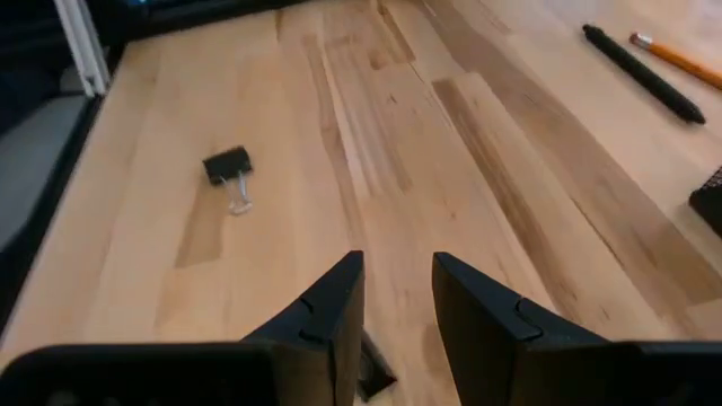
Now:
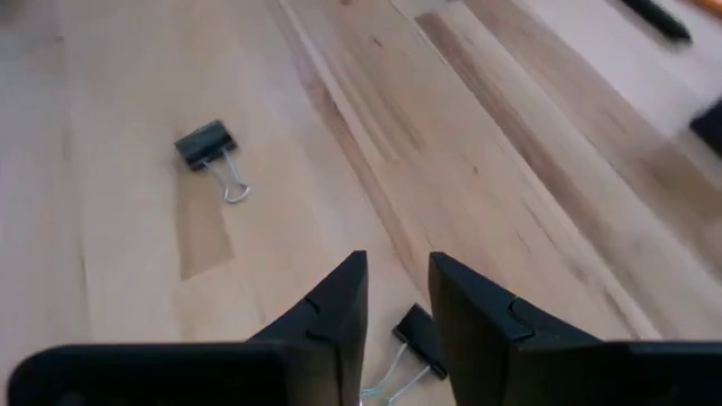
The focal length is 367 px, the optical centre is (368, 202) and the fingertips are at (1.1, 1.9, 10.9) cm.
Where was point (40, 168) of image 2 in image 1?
[106, 170]
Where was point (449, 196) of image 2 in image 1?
[422, 235]
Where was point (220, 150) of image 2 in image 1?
[237, 171]
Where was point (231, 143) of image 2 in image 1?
[248, 166]
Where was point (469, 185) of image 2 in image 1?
[444, 227]
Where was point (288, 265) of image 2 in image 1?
[266, 269]
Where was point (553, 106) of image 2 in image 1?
[546, 170]
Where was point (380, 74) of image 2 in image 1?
[388, 125]
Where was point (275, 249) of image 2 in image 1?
[256, 257]
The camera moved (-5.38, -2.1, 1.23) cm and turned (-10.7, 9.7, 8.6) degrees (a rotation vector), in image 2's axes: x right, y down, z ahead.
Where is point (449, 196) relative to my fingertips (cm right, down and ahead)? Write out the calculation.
Same point in image 1: (422, 235)
Lens distortion: small
With the camera's turn undone = (422, 235) rotated by (10.7, -9.7, -8.6) degrees = (359, 163)
Disparity in x = 359 - 449 = -90 px
Pixels from centre = 359 - 368 = -9 px
Depth = (focal length * move right - pixels from centre * move ahead) / disparity = (367 * (-5.38) - (-9) * 1.23) / (-90) = (-1974.46 - (-11.07)) / (-90) = -1963.39 / (-90) = 21.8 cm
Right of the camera = (x - centre x) * depth / focal length = (449 - 368) * 21.8 / 367 = 4.8 cm
Down from the camera = (y - centre y) * depth / focal length = (196 - 202) * 21.8 / 367 = -0.4 cm
Offset = (right, down, depth) - fingertips = (4.8, -0.4, 21.8) - (1.1, 1.9, 10.9) = (3.7, -2.3, 10.9) cm
Between the fingers? no
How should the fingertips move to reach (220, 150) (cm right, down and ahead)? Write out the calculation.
Same point in image 1: (237, 171)
Lens distortion: small
With the camera's turn undone = (237, 171) rotated by (10.7, -9.7, -8.6) degrees = (147, 122)
Disparity in x = 147 - 220 = -73 px
Pixels from centre = 147 - 368 = -221 px
Depth = (focal length * move right - pixels from centre * move ahead) / disparity = (367 * (-5.38) - (-221) * 1.23) / (-73) = (-1974.46 - (-271.83)) / (-73) = -1702.63 / (-73) = 23.3 cm
Right of the camera = (x - centre x) * depth / focal length = (220 - 368) * 23.3 / 367 = -9.4 cm
Down from the camera = (y - centre y) * depth / focal length = (150 - 202) * 23.3 / 367 = -3.3 cm
Offset = (right, down, depth) - fingertips = (-9.4, -3.3, 23.3) - (1.1, 1.9, 10.9) = (-10.5, -5.2, 12.4) cm
Between the fingers? no
